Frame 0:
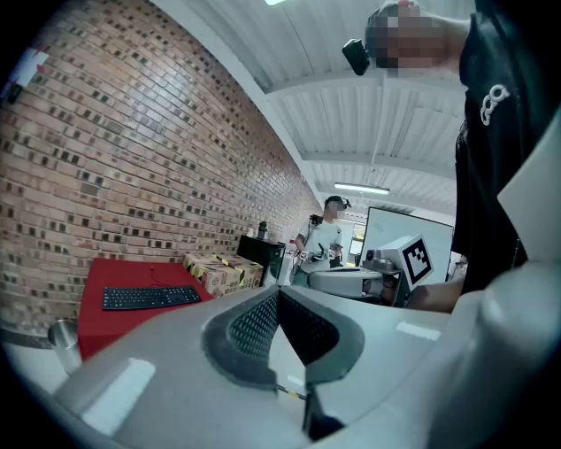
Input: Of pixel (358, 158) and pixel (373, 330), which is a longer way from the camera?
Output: Pixel (358, 158)
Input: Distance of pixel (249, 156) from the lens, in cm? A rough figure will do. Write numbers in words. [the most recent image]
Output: One hundred thirty-five centimetres
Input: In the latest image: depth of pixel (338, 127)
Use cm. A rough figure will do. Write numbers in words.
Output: One hundred seventy-three centimetres
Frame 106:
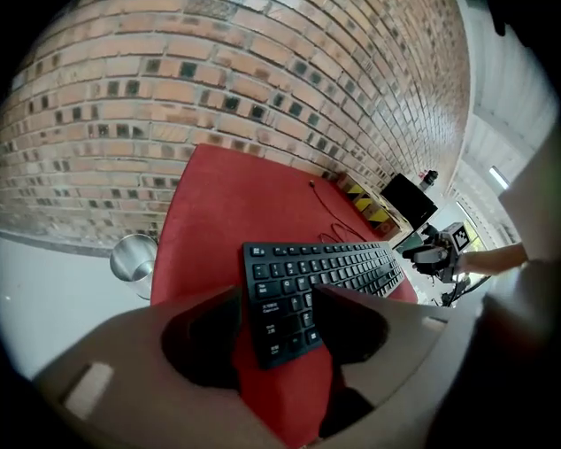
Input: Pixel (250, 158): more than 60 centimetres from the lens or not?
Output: No
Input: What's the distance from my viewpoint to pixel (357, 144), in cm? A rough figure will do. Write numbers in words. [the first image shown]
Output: One hundred ninety-five centimetres
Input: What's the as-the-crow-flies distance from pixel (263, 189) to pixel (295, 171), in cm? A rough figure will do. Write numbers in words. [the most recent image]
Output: Twenty-five centimetres
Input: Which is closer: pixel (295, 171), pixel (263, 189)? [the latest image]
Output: Pixel (263, 189)
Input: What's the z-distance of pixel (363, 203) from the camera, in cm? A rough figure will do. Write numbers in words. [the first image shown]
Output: Four hundred fifty-one centimetres
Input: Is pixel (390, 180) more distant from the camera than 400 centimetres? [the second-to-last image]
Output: No
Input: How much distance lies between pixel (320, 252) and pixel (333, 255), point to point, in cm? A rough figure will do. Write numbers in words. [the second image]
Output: Three centimetres
